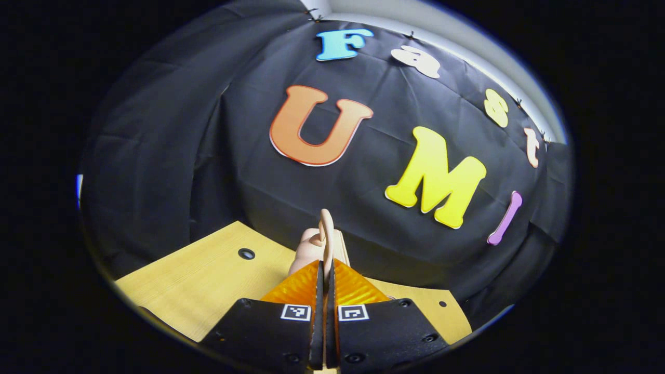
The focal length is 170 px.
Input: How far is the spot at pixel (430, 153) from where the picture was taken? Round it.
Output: approximately 0.44 metres
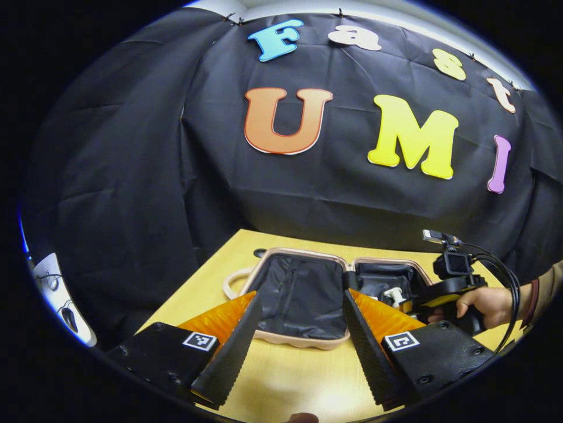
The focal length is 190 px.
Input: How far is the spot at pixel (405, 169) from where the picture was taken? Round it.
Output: approximately 0.50 metres
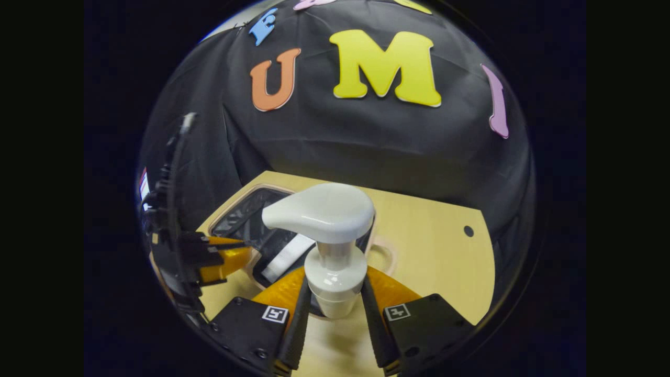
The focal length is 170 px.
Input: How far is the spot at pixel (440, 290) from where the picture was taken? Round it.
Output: approximately 0.30 metres
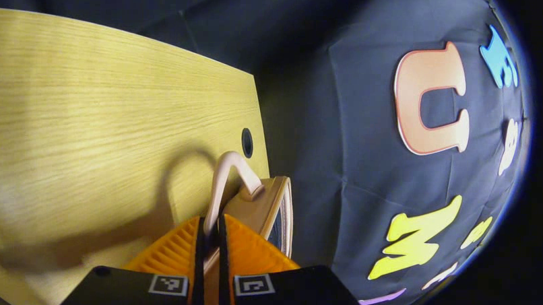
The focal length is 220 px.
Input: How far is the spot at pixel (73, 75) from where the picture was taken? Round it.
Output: approximately 0.07 metres
